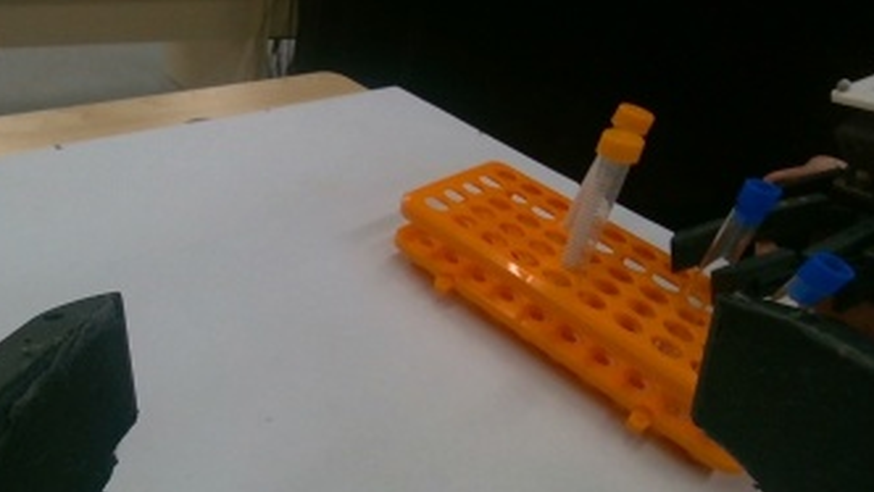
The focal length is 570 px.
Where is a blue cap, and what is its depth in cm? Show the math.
Pixel: (822, 274)
Edges: (804, 264), (834, 294)
Size in pixels = √((834 − 804)² + (294 − 264)²) = 42 px
Real size ≈ 1.7 cm
Distance from the camera = focal length × real size ÷ size in pixels = 570 × 1.7 ÷ 42 = 23.1 cm
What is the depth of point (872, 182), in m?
0.308
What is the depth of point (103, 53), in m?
2.239
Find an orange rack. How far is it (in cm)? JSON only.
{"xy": [614, 317], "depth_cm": 31.6}
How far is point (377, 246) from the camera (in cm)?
40.7
